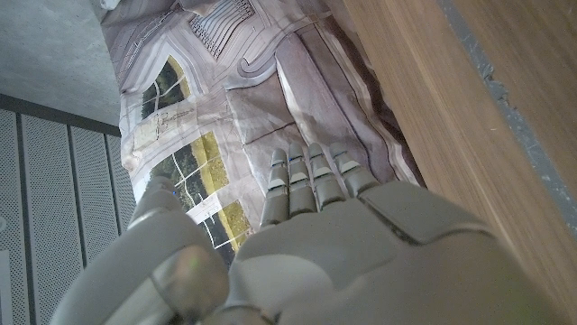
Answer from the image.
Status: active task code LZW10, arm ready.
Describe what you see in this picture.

A grey robotic hand with jointed fingers reaches over a wrinkled sheet printed with what looks like a building and windows with yellow parts. A wood-grain surface is on the right, and dotted grey panels are on the left.

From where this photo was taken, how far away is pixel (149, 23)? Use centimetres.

69.4 centimeters

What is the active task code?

LZW10

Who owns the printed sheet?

The photo doesn't show that.

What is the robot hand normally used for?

Gripping and handling things.

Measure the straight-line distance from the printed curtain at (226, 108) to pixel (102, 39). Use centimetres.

82.7 centimeters

